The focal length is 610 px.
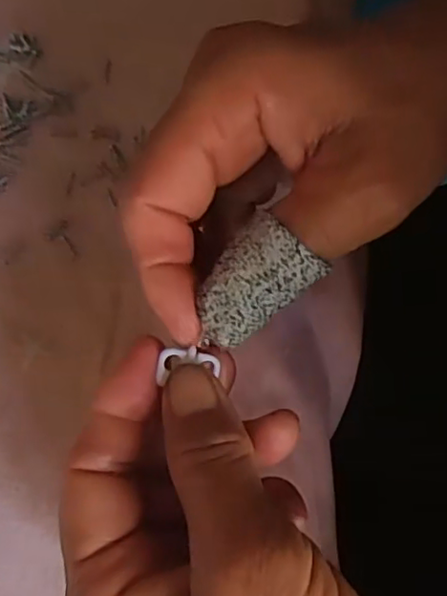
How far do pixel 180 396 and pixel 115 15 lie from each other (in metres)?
0.209

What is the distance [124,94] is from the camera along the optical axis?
29.0 centimetres

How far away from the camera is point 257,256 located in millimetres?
175

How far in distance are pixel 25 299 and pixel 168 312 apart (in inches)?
3.85

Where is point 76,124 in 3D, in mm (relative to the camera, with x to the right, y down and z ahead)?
(-63, -72, 284)

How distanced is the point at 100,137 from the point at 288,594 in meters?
0.214

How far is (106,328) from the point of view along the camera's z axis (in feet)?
0.802

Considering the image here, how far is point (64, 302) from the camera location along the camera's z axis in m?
0.250

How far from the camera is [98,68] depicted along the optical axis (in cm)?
29.4

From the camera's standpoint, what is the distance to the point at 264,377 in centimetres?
23.3

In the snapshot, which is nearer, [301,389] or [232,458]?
[232,458]

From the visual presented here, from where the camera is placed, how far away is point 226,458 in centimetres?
15.3

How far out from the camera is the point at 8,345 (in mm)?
244

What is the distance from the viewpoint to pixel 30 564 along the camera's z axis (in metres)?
0.207

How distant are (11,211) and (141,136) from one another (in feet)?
0.209

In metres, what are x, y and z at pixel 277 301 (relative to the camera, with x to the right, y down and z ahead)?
(0.016, 0.002, 0.179)

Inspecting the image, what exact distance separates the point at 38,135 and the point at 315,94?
0.150 metres

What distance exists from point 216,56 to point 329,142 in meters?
0.038

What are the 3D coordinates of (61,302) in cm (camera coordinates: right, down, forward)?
(-6.4, 0.3, 25.0)
